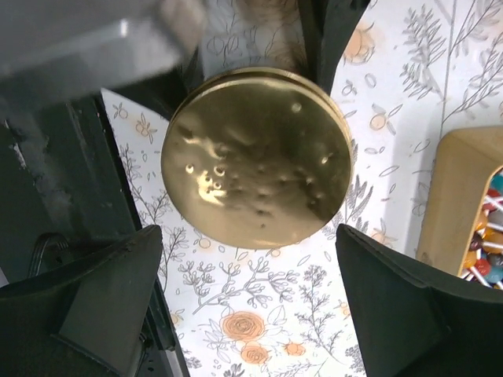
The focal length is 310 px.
[INFO] the lid @ x=258, y=157 offset left or right of the jaws: right by 0.4 cm
[INFO] TCP approach distance the lid @ x=258, y=157: 1.3 cm
